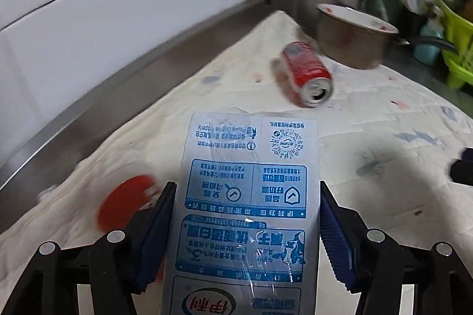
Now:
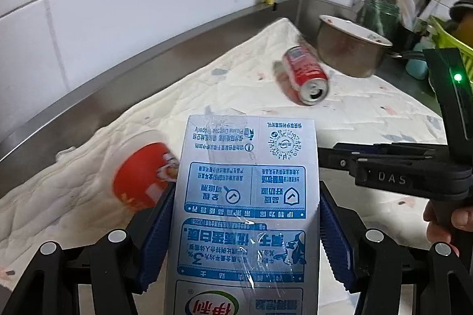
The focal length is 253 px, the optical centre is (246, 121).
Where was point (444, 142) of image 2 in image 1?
[461, 135]
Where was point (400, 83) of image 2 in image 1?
[410, 71]
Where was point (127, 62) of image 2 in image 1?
[103, 84]
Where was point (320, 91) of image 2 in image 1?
[323, 91]
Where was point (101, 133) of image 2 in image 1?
[83, 165]
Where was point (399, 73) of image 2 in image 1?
[408, 60]
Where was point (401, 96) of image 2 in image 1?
[412, 86]
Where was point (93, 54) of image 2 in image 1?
[64, 82]
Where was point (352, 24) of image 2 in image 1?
[353, 12]
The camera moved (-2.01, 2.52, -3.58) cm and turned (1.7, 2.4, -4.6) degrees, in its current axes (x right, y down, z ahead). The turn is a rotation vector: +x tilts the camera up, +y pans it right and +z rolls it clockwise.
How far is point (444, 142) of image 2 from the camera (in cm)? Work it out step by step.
In image 1: (461, 135)
Lens distortion: too large to triangulate
Estimated depth ≈ 38.5 cm
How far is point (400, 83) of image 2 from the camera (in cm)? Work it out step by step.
In image 1: (410, 71)
Lens distortion: too large to triangulate
Estimated depth ≈ 56.5 cm
